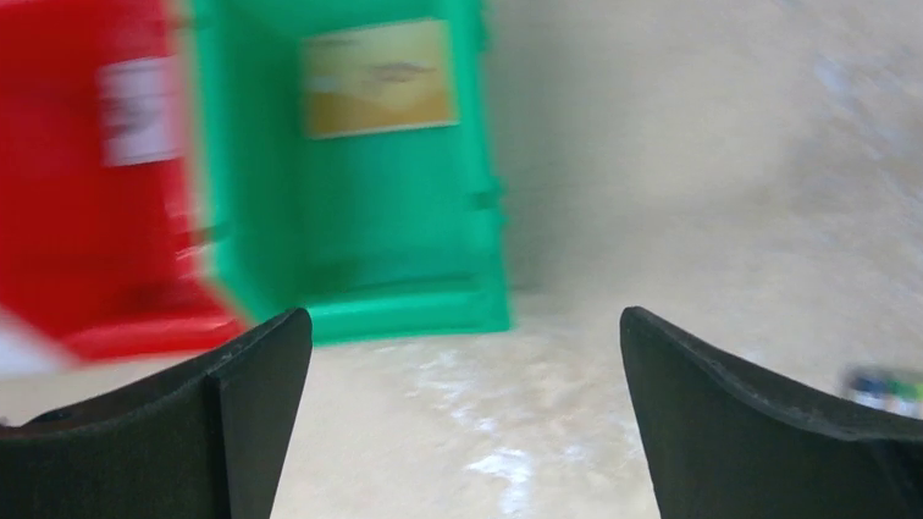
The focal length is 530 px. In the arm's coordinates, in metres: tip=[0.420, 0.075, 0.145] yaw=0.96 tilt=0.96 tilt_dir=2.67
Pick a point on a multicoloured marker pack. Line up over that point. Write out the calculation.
Multicoloured marker pack: pixel (913, 391)
Where the gripper would land: (502, 306)
Gap right in the image ~ 0.185 m
Gap up in the image ~ -0.040 m
Image right, in the arm's axes = (cos(yaw), sin(yaw)) = (cos(0.96), sin(0.96)) = (0.574, 0.819)
Image up, in the arm's axes = (-sin(yaw), cos(yaw)) = (-0.819, 0.574)
Move = gap right * image right + gap up * image up = 0.185 * (0.574, 0.819) + (-0.040) * (-0.819, 0.574) = (0.139, 0.129) m
Goal = tip + move = (0.420, 0.075) + (0.139, 0.129) = (0.559, 0.204) m
Distance to move = sqrt(0.139**2 + 0.129**2) = 0.190 m
Lined up before moving (within 0.02 m)? 0.190 >= 0.02, so no
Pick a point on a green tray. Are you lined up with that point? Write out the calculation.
Green tray: pixel (370, 230)
Where the gripper would land: (502, 306)
Gap right in the image ~ -0.078 m
Gap up in the image ~ 0.040 m
Image right, in the arm's axes = (cos(yaw), sin(yaw)) = (cos(0.96), sin(0.96)) = (0.574, 0.819)
Image up, in the arm's axes = (-sin(yaw), cos(yaw)) = (-0.819, 0.574)
Move = gap right * image right + gap up * image up = -0.078 * (0.574, 0.819) + 0.040 * (-0.819, 0.574) = (-0.078, -0.041) m
Goal = tip + move = (0.420, 0.075) + (-0.078, -0.041) = (0.342, 0.034) m
Distance to move = sqrt((-0.078)**2 + (-0.041)**2) = 0.088 m
Lined up (within 0.02 m)? 0.088 >= 0.02, so no
